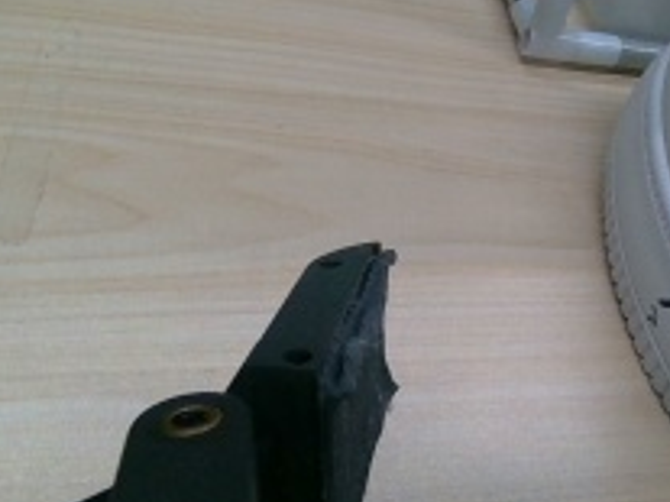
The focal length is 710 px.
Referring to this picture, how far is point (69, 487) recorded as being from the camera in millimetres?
131

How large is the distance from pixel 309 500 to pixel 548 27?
0.204 m

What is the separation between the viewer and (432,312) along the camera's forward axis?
0.164 metres

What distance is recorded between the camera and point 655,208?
0.159 meters

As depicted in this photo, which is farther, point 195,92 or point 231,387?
point 195,92

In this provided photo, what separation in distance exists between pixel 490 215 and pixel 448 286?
0.030m

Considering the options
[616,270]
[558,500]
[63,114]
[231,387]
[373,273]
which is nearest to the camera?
[231,387]

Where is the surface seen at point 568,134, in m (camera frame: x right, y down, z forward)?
(0.075, -0.038, 0.218)

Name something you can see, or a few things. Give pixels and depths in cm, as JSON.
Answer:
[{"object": "rack leg", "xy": [568, 30], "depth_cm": 23.8}]

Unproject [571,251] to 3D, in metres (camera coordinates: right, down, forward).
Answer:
(0.064, 0.000, 0.182)

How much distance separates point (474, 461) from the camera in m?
0.138

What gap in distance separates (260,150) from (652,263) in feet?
0.351

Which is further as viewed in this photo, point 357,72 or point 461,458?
point 357,72

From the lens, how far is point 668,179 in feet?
0.519

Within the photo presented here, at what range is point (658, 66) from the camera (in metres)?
0.188

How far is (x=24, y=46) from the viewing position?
0.218 meters

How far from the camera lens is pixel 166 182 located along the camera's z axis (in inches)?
7.28
